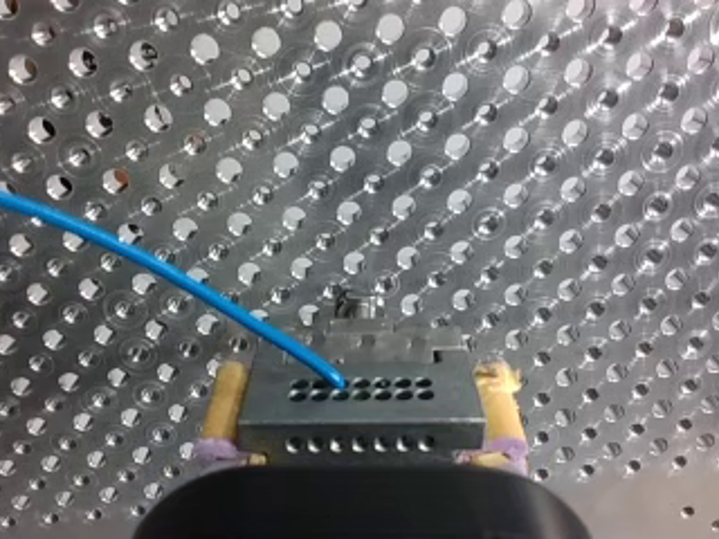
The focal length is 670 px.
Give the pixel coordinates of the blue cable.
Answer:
[102,241]

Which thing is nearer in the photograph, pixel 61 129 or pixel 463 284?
pixel 61 129

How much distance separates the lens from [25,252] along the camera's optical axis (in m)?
0.249

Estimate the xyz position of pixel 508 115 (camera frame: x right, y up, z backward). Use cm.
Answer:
(5.0, 5.2, -23.0)

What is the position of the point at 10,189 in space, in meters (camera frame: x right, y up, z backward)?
(-0.124, 0.028, -0.241)

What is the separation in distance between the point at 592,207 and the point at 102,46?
175 mm

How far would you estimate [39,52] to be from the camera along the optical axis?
21.9 centimetres

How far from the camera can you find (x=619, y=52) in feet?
0.730

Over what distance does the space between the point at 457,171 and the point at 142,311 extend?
0.129 metres

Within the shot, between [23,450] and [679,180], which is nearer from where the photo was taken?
[679,180]

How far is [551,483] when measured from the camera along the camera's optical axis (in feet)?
0.972

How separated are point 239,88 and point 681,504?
0.854ft

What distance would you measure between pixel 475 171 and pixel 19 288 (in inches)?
6.85

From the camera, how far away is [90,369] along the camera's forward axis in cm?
26.9

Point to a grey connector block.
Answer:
(360, 409)

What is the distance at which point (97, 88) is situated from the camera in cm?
22.4

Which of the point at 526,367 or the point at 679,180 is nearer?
the point at 679,180

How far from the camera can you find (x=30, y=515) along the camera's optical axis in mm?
301

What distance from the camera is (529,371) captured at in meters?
0.273
